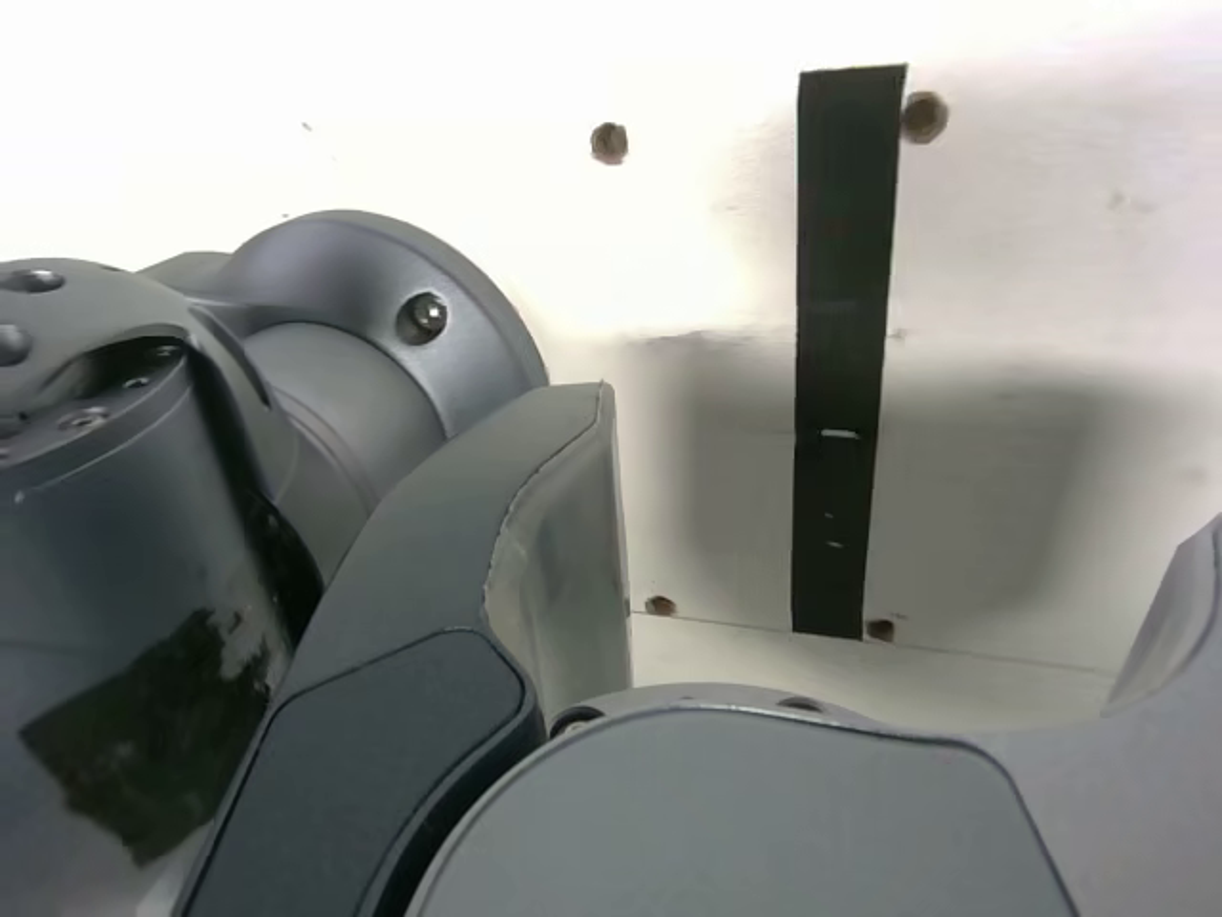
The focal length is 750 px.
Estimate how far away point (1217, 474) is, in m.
0.16
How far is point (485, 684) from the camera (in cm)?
7.0
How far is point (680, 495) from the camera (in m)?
0.21
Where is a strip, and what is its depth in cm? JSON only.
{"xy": [842, 344], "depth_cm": 17.2}
